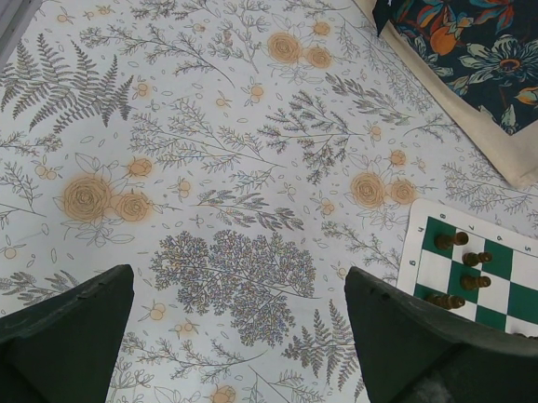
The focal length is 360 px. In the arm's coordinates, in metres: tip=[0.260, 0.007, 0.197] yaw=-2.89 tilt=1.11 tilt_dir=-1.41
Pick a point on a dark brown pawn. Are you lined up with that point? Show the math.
Dark brown pawn: pixel (443, 242)
Spot straight below the gripper: (199, 295)
Gap right in the image ≈ 0.254 m
Gap up in the image ≈ 0.059 m
Image right, in the arm's axes = (cos(yaw), sin(yaw)) = (cos(-2.89), sin(-2.89)) = (-0.969, -0.249)
Image up, in the arm's axes = (-sin(yaw), cos(yaw)) = (0.249, -0.969)
Move = gap right × image right + gap up × image up = 0.254 × (-0.969, -0.249) + 0.059 × (0.249, -0.969) = (-0.231, -0.120) m
New position = tip + move = (0.260, 0.007) + (-0.231, -0.120) = (0.029, -0.113) m
Length of the move = √((-0.231)² + (-0.120)²) = 0.260 m
Lined up (within 0.02 m)? 0.260 ≥ 0.02, so no
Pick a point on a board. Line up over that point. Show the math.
Board: pixel (505, 306)
Spot straight below the gripper: (199, 295)
Gap right in the image ≈ 0.327 m
Gap up in the image ≈ -0.007 m
Image right, in the arm's axes = (cos(yaw), sin(yaw)) = (cos(-2.89), sin(-2.89)) = (-0.969, -0.249)
Image up, in the arm's axes = (-sin(yaw), cos(yaw)) = (0.249, -0.969)
Move = gap right × image right + gap up × image up = 0.327 × (-0.969, -0.249) + (-0.007) × (0.249, -0.969) = (-0.319, -0.075) m
New position = tip + move = (0.260, 0.007) + (-0.319, -0.075) = (-0.059, -0.068) m
Length of the move = √((-0.319)² + (-0.075)²) = 0.328 m
Lined up before moving (within 0.02 m)? 0.328 ≥ 0.02, so no
